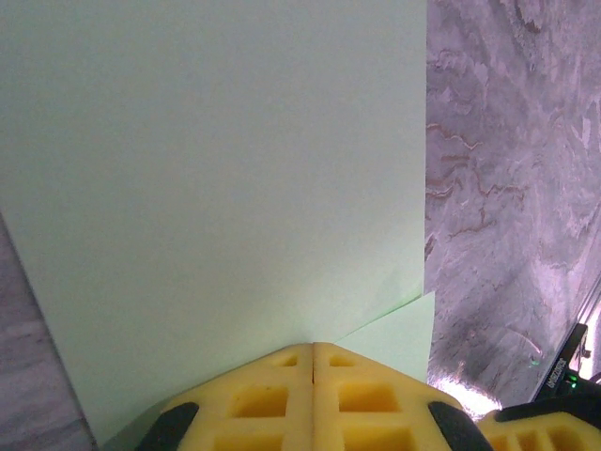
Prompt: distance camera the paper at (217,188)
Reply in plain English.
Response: 0.069 metres or so.

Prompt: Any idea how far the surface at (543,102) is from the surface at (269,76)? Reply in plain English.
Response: Just about 0.182 metres.

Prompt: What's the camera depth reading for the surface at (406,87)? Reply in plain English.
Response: Its depth is about 0.105 metres.

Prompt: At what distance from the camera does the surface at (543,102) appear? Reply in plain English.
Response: That's 0.192 metres.

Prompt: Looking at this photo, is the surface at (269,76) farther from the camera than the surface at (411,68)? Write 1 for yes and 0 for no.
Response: 0

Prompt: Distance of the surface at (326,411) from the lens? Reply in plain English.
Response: Depth: 0.060 metres.

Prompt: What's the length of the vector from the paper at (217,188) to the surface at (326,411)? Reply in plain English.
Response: I'd say 0.043 metres.

